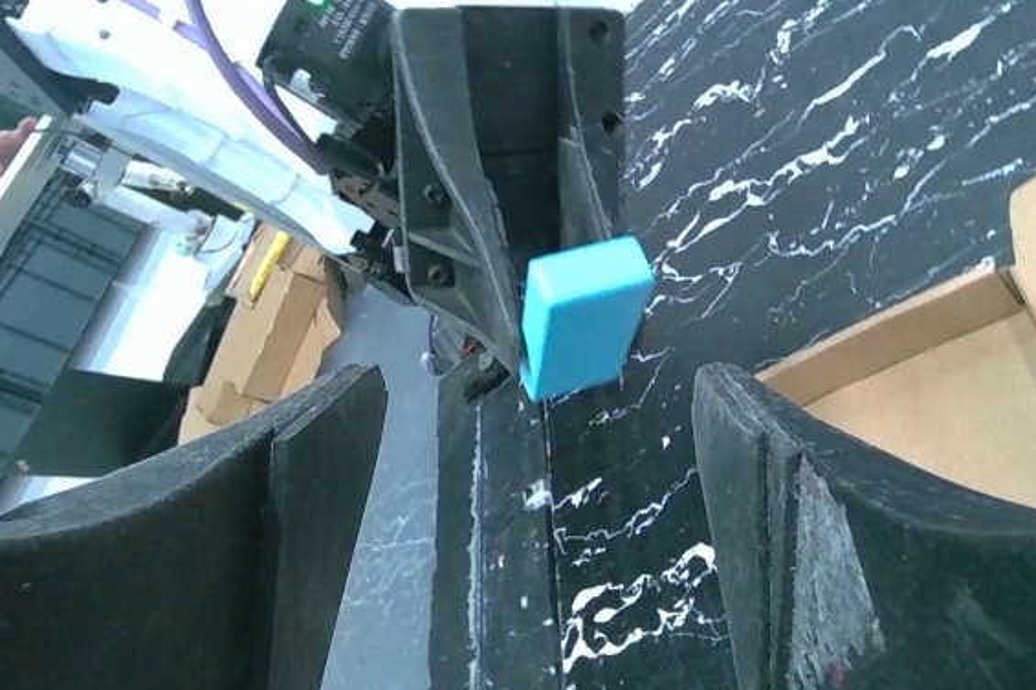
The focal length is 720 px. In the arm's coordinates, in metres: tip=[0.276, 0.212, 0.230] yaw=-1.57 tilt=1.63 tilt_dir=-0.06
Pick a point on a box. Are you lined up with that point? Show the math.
Box: at (1009, 380)
Spot straight below the gripper: (970, 634)
Gap right in the image ≈ 0.053 m
Gap up in the image ≈ 0.084 m
Image right, in the arm's axes = (cos(yaw), sin(yaw)) = (cos(-1.57), sin(-1.57)) = (0.001, -1.000)
Image up, in the arm's axes = (-sin(yaw), cos(yaw)) = (1.000, 0.001)
Move = gap right * image right + gap up * image up = 0.053 * (0.001, -1.000) + 0.084 * (1.000, 0.001) = (0.084, -0.053) m
New position = tip + move = (0.276, 0.212) + (0.084, -0.053) = (0.360, 0.159) m
Distance to move = sqrt(0.084^2 + (-0.053)^2) = 0.099 m
Lined up (within 0.02 m)? 0.099 >= 0.02, so no
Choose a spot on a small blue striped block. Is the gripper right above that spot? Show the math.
Small blue striped block: at (585, 296)
Spot straight below the gripper: (970, 634)
Gap right in the image ≈ 0.003 m
Gap up in the image ≈ 0.030 m
Image right, in the arm's axes = (cos(yaw), sin(yaw)) = (cos(-1.57), sin(-1.57)) = (0.001, -1.000)
Image up, in the arm's axes = (-sin(yaw), cos(yaw)) = (1.000, 0.001)
Move = gap right * image right + gap up * image up = 0.003 * (0.001, -1.000) + 0.030 * (1.000, 0.001) = (0.030, -0.003) m
New position = tip + move = (0.276, 0.212) + (0.030, -0.003) = (0.306, 0.209) m
Distance to move = sqrt(0.030^2 + (-0.003)^2) = 0.030 m
Lined up (within 0.02 m)? 0.030 >= 0.02, so no
